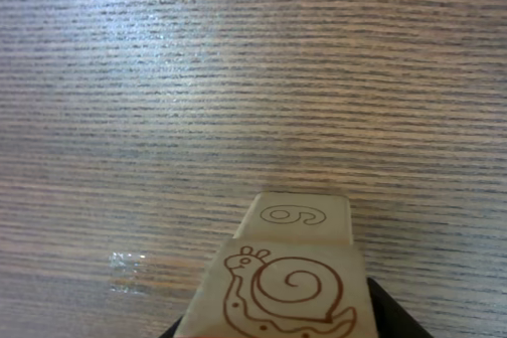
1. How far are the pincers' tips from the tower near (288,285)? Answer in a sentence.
The distance separating the tower near (288,285) from the fingertips is 3.4 cm.
